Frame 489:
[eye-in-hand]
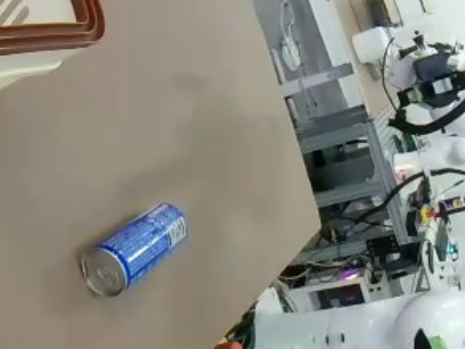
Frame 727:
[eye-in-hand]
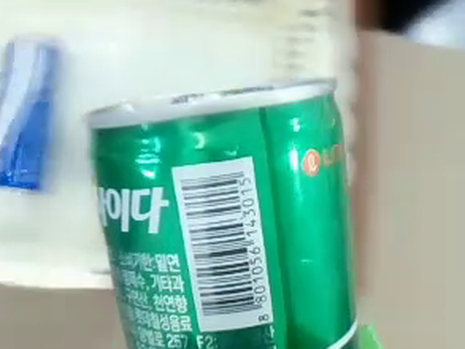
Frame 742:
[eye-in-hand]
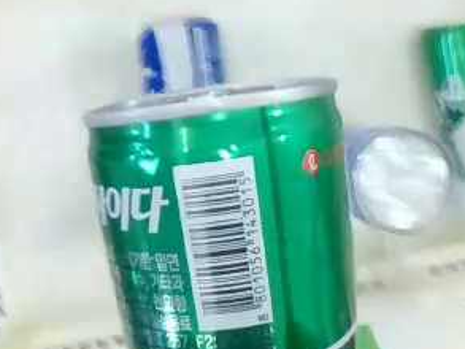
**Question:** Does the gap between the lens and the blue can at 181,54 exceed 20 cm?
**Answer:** Yes

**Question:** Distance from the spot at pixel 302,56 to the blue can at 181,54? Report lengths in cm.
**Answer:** Roughly 9.3 cm

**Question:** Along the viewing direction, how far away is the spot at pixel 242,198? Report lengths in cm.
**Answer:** Roughly 9.8 cm

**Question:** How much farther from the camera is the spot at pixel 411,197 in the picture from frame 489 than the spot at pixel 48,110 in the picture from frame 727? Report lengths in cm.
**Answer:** 222.2 cm

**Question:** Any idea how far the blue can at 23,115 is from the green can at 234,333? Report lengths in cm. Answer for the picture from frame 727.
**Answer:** Roughly 44.4 cm

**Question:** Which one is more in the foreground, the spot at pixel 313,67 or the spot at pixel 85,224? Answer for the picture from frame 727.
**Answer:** The spot at pixel 313,67

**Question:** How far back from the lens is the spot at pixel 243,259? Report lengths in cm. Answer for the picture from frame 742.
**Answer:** Roughly 9.9 cm

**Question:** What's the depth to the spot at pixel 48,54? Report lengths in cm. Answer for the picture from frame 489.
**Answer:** Roughly 30.5 cm

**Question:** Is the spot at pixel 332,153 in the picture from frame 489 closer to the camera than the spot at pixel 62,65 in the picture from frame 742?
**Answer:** No

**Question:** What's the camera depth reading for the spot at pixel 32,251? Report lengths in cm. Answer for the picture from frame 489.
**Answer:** Roughly 49.3 cm

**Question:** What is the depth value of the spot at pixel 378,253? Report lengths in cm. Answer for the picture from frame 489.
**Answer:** Roughly 286.3 cm

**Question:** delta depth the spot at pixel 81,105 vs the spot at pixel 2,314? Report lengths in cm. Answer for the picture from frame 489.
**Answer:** Roughly 15.6 cm

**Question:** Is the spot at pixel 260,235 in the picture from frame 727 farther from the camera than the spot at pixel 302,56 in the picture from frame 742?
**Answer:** No

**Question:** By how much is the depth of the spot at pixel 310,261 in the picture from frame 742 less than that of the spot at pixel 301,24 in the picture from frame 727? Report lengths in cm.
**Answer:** 35.3 cm

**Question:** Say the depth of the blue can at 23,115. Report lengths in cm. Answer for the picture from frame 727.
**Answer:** Roughly 49.3 cm

